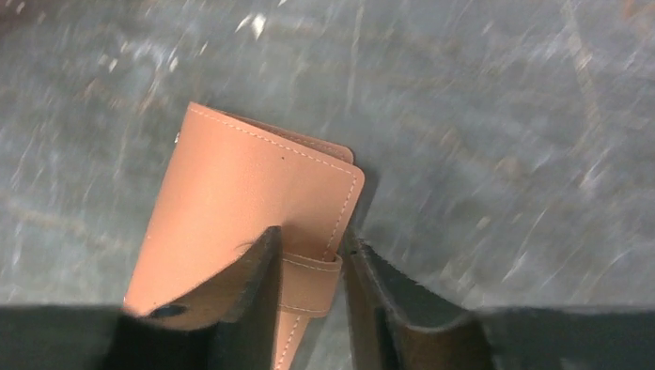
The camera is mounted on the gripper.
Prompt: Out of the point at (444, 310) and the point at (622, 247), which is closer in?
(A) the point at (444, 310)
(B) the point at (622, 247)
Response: (A)

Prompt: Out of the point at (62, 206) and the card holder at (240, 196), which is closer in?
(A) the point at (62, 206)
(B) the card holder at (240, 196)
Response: (B)

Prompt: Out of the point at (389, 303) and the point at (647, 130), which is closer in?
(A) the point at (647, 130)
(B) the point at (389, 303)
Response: (B)

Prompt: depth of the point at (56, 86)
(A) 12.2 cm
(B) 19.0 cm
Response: (B)

